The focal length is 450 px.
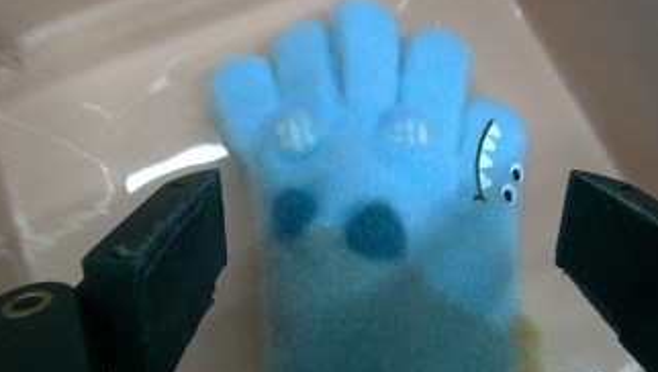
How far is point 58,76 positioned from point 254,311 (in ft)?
0.32

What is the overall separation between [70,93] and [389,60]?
0.10 metres

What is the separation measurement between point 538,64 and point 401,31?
0.05 meters

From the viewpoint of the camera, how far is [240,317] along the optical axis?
0.434 feet

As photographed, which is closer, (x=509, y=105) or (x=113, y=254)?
(x=113, y=254)

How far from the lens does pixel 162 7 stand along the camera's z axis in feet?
0.49

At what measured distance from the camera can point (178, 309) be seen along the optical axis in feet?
0.24

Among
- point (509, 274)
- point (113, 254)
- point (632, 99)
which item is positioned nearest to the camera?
point (113, 254)

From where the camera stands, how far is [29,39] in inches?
5.58

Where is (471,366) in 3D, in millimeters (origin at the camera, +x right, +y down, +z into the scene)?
(29, 37, 91)

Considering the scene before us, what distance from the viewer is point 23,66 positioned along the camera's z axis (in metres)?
0.14

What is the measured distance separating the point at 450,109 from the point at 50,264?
127mm

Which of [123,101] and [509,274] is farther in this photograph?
[123,101]

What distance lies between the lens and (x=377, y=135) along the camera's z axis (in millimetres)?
122

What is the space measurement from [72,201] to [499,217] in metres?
0.12

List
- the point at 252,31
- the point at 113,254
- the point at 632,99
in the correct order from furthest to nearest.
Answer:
the point at 252,31 > the point at 632,99 > the point at 113,254

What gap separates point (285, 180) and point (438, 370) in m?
0.05

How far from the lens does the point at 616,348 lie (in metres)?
0.13

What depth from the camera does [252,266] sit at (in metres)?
0.13

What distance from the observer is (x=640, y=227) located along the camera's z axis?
7.0cm

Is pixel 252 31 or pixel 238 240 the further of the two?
pixel 252 31

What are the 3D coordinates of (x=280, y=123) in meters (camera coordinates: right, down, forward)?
(-0.012, -0.016, 0.112)

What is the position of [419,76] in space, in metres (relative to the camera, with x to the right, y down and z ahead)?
(0.027, -0.032, 0.127)
